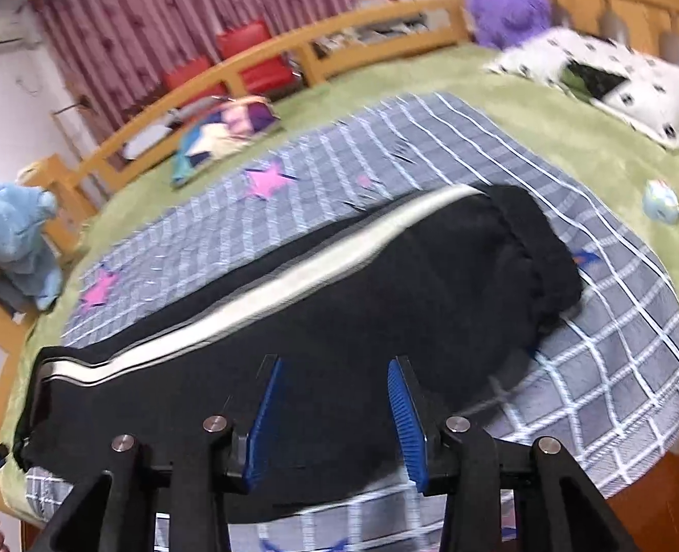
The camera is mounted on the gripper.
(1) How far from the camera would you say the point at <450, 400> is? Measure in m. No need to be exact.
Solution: Around 0.20 metres.
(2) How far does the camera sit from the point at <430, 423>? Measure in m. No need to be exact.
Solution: Around 0.08 metres.
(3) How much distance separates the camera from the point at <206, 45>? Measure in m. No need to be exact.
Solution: Around 1.70 metres.
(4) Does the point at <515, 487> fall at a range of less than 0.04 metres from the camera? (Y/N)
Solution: N.
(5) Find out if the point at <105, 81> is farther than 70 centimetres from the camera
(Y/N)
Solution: Y.
